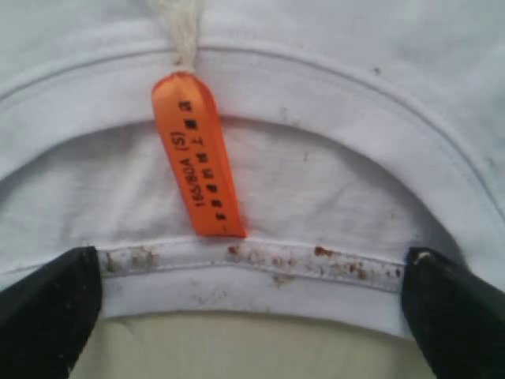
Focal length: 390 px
[request] I want to know the distance between the gripper fingertips and the small orange tag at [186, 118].
[reply] 5.8 centimetres.
